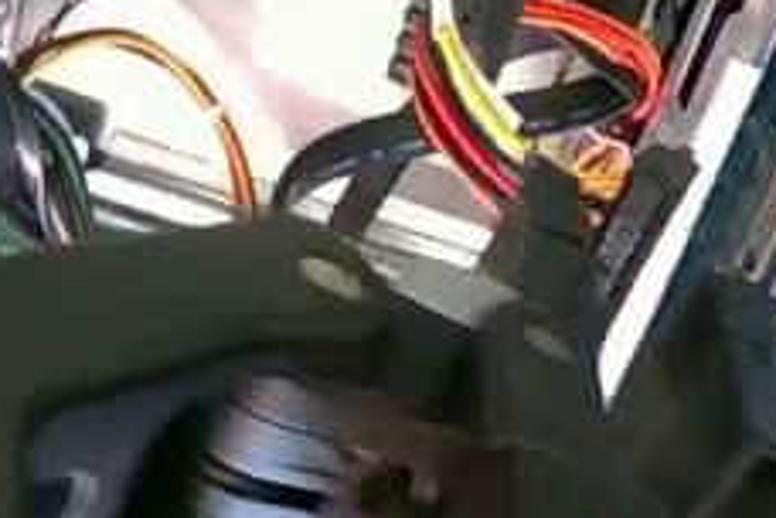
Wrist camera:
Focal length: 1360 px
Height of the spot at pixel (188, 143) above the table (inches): 0
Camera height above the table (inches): 13
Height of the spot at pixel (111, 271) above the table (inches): 9
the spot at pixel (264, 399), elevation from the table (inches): 9
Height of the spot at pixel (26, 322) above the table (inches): 10
